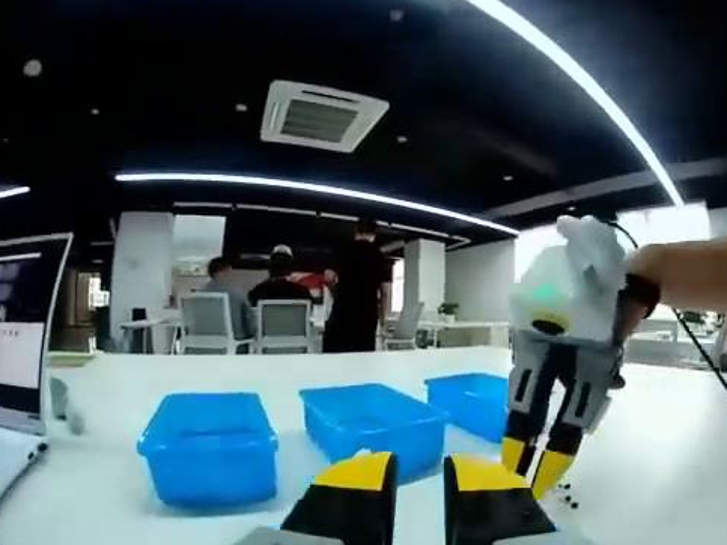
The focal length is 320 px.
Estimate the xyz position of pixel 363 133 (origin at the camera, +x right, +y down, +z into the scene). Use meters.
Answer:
(-0.035, -1.250, 2.654)

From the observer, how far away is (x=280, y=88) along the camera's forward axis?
200.0 centimetres

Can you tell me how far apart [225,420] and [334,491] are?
1.089ft

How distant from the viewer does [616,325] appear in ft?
0.57

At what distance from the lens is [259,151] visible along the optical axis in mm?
3111

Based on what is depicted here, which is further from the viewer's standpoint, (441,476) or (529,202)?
(529,202)

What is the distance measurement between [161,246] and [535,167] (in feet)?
16.80

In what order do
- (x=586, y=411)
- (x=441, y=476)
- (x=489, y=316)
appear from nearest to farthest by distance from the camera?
(x=586, y=411), (x=441, y=476), (x=489, y=316)

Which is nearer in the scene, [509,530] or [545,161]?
[509,530]

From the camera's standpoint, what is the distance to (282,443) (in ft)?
1.08

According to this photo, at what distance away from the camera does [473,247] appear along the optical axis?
571.3 cm

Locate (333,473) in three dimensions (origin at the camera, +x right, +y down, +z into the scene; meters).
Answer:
(-0.011, 0.061, 0.084)

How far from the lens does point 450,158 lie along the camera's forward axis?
3301 millimetres

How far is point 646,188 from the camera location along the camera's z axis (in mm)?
2920

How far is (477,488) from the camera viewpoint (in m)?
0.07

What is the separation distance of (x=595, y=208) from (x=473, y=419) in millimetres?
5002

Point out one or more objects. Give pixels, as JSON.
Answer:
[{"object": "white table", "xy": [660, 494]}, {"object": "monitor", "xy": [2, 328]}]

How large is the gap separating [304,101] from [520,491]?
2590mm
